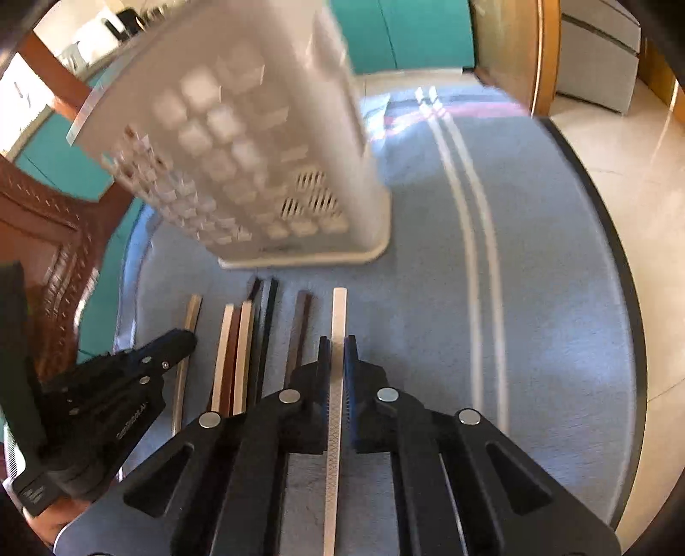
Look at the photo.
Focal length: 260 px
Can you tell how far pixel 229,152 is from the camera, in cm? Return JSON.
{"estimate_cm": 10.0}
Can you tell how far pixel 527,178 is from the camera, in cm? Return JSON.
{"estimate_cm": 13.7}
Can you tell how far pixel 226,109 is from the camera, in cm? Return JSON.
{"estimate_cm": 8.0}
